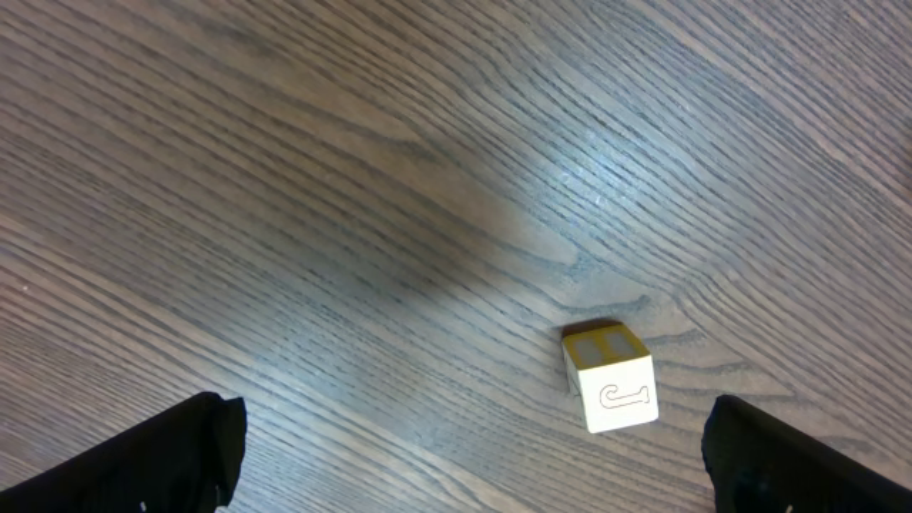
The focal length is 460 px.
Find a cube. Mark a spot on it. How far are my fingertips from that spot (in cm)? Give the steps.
Where the fingertips would meet: at (453, 421), depth ≈ 9.5 cm
Cube: at (606, 355), depth ≈ 18.7 cm
Forward = object depth - fingertip depth = 18.7 - 9.5 = 9.2 cm
Right of the fingertips ≈ 6.1 cm
Down from the fingertips ≈ 0.6 cm
Total distance = √(forward² + right² + down²) = √(9.2² + 6.1² + 0.6²) = 11.1 cm
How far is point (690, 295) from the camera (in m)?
0.205
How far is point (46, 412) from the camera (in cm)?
21.6
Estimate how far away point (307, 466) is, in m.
0.227
